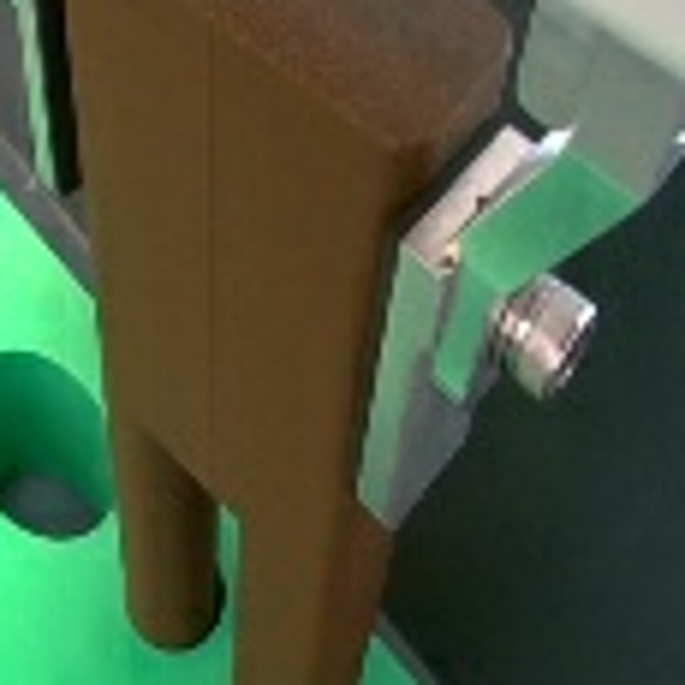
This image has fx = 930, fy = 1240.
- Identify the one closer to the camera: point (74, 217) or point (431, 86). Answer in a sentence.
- That's point (431, 86).
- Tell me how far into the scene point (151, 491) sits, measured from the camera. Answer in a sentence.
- That's 18.9cm.
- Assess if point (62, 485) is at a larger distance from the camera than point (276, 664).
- Yep
